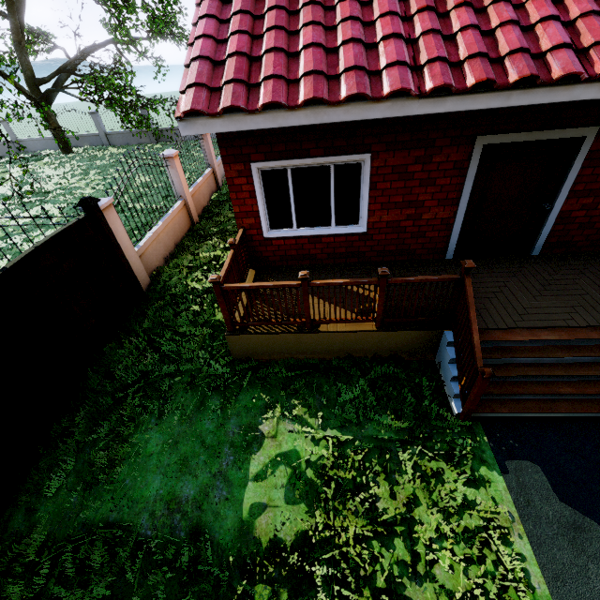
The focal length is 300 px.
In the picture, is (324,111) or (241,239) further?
(241,239)

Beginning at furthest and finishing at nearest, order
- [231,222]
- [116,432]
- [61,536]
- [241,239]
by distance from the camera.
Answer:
1. [231,222]
2. [241,239]
3. [116,432]
4. [61,536]

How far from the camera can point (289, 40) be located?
14.6 feet

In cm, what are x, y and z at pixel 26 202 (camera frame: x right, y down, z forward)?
(-1255, -445, 1377)

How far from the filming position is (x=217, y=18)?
4758mm

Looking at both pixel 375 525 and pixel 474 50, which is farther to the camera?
pixel 474 50

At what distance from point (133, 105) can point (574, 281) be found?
70.8 feet

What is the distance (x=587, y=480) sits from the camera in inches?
143

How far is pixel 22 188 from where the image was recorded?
14.7 meters

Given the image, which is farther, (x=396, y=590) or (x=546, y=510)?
(x=546, y=510)

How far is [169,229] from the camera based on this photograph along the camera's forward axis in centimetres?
850

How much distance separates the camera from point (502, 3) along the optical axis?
4117 millimetres

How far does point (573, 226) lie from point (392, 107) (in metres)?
4.30

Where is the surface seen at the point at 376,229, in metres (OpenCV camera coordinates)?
(1.47, -1.36, 5.78)

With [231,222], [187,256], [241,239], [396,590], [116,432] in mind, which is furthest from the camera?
[231,222]

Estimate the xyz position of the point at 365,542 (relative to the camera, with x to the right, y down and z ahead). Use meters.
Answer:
(0.74, 2.74, 3.40)

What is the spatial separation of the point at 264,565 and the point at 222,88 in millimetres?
6034

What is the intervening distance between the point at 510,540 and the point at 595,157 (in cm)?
569

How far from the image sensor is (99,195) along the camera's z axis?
42.8ft

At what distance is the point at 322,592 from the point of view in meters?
3.13

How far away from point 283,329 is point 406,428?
7.68 feet

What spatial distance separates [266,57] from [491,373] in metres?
5.17

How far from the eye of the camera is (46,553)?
3.58 metres
